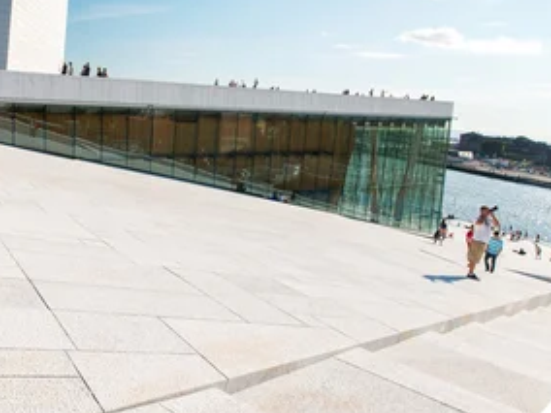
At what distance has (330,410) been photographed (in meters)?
3.60

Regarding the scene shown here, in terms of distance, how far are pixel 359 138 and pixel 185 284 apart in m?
31.8

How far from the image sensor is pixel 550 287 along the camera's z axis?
14.1 metres

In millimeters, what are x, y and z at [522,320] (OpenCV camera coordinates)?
(3433, 1614, 9172)

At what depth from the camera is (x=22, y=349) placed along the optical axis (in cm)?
351

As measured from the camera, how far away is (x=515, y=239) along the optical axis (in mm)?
61419

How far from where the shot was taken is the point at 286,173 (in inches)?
1345

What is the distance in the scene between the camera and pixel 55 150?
21949 millimetres

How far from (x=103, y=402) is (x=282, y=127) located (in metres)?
30.6

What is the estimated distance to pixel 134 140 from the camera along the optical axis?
1038 inches

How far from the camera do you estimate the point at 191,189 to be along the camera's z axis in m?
20.9

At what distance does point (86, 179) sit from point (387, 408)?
13.6 m

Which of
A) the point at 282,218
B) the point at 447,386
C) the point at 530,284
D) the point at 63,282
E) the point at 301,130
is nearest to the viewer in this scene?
the point at 447,386

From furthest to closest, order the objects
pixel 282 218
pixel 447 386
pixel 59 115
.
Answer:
pixel 59 115 → pixel 282 218 → pixel 447 386

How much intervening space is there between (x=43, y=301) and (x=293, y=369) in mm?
2044

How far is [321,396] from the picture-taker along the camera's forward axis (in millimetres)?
3788

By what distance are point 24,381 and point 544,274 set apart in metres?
20.0

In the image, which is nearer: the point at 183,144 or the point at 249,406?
the point at 249,406

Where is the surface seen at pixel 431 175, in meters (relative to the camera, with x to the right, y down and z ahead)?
(9.84, -2.06, 40.63)

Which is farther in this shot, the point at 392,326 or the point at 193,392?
the point at 392,326

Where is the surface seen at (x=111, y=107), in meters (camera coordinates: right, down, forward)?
(-7.24, -4.36, 25.26)

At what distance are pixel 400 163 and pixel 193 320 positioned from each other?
35.0 metres

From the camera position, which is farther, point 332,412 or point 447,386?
point 447,386
